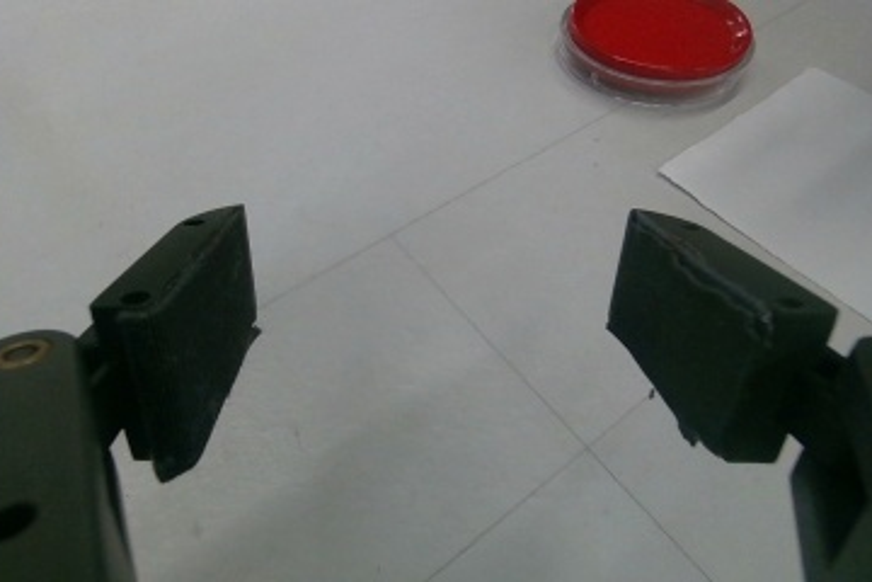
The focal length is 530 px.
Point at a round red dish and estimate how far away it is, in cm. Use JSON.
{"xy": [657, 40], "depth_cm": 22.1}
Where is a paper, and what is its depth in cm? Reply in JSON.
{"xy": [800, 173], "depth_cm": 19.1}
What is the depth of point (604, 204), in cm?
18.6
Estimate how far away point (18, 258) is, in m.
0.178
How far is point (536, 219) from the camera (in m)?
0.183
